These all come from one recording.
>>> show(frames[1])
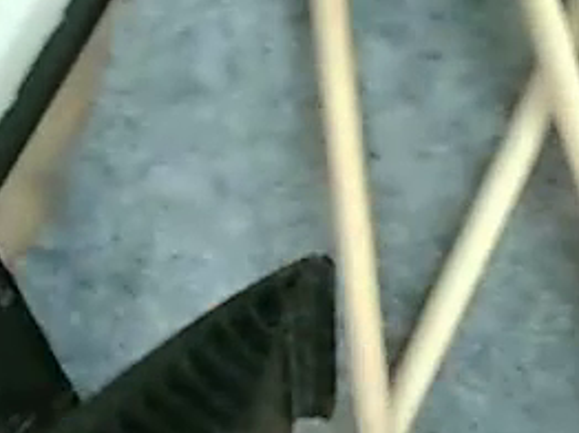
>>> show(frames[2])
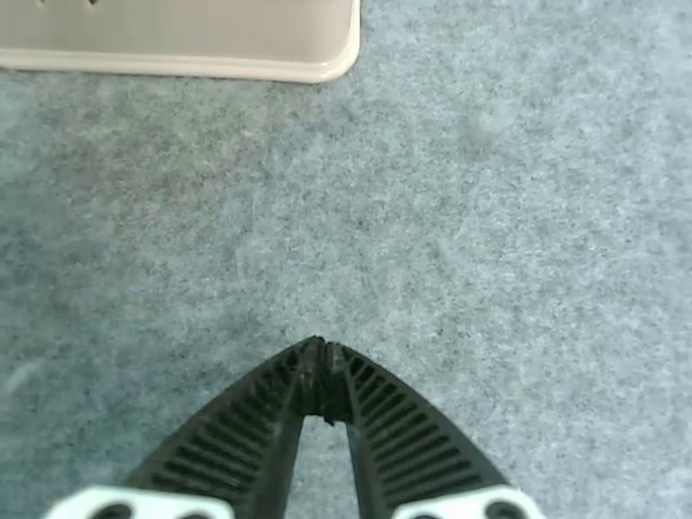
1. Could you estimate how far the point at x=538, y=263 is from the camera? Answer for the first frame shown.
16.3 centimetres or so.
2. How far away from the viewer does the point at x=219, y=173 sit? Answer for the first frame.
It's about 16.7 centimetres away.
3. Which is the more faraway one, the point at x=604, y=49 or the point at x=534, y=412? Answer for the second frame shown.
The point at x=604, y=49 lies farther out.
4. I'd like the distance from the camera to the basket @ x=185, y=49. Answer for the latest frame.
Somewhere near 17.2 centimetres.
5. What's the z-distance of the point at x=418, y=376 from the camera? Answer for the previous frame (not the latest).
Roughly 16.7 centimetres.
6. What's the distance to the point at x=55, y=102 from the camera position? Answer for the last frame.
Somewhere near 17.4 centimetres.
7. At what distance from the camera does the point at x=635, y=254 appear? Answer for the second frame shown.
That's 17.0 centimetres.
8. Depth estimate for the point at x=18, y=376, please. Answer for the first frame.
The point at x=18, y=376 sits about 18.1 centimetres away.
